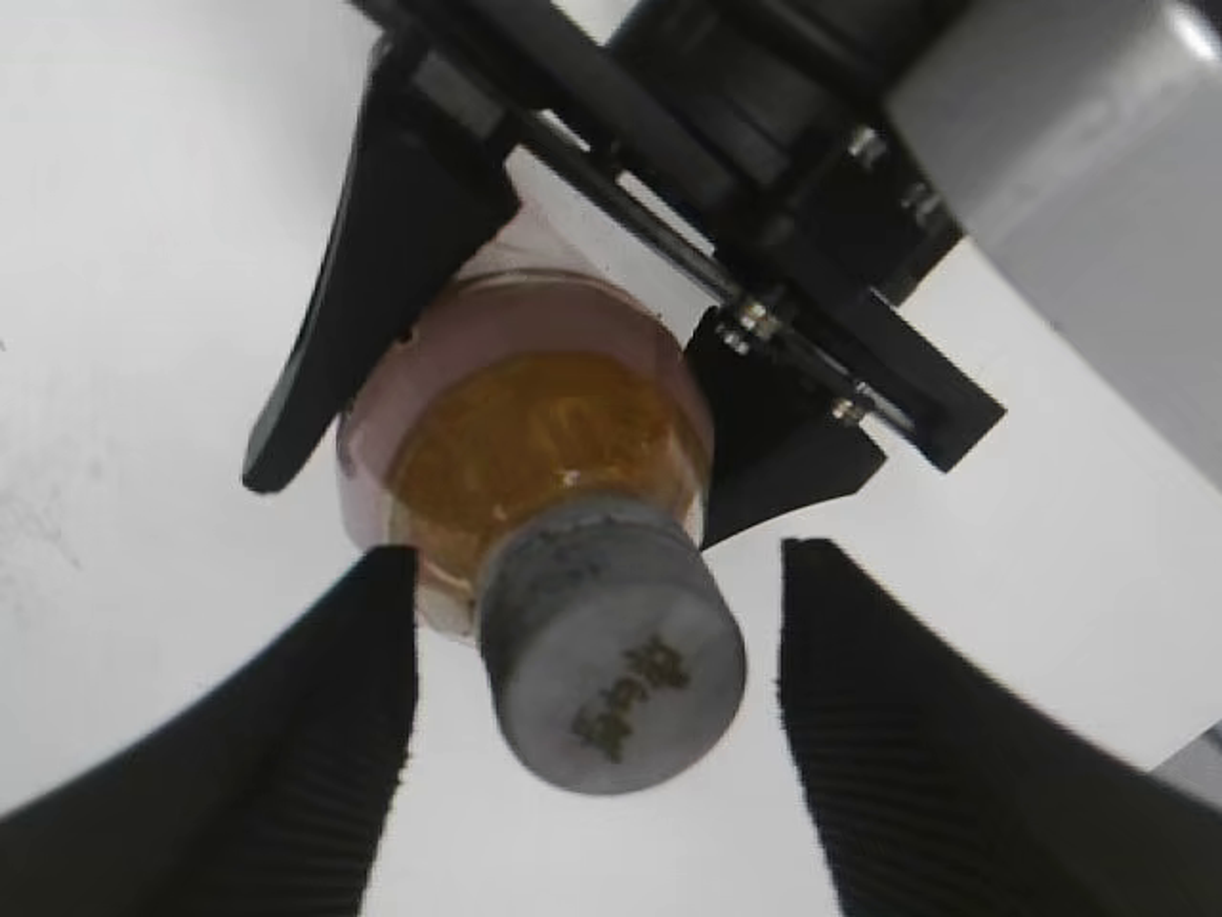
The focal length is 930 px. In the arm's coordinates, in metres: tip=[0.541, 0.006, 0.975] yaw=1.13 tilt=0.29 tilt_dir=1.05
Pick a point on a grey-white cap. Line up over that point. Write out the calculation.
Grey-white cap: pixel (611, 642)
Spot straight below the gripper: (606, 619)
Gap right in the image ≈ -0.006 m
Gap up in the image ≈ 0.013 m, after correcting for the viewing angle (in raw pixels, the point is below the landing spot)
Image right, in the arm's axes = (cos(yaw), sin(yaw)) = (cos(1.13), sin(1.13)) = (0.427, 0.904)
Image up, in the arm's axes = (-sin(yaw), cos(yaw)) = (-0.904, 0.427)
Move = gap right × image right + gap up × image up = -0.006 × (0.427, 0.904) + 0.013 × (-0.904, 0.427) = (-0.014, 0.000) m
Goal = tip + move = (0.541, 0.006) + (-0.014, 0.000) = (0.527, 0.006) m
Length of the move = √((-0.014)² + 0.000²) = 0.014 m
Lined up already (within 0.02 m)? 0.014 < 0.02, so yes
